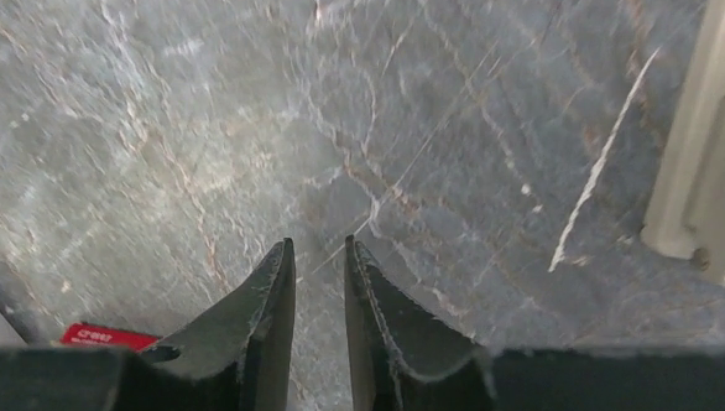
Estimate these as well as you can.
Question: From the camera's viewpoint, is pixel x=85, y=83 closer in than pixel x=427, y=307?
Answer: yes

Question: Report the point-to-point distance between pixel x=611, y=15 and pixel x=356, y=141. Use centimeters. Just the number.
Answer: 7.6

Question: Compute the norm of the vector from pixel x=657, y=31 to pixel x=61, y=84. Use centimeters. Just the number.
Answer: 16.9

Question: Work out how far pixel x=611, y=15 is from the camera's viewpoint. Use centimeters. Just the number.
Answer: 14.6

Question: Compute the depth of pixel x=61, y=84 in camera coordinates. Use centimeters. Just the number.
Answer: 15.1

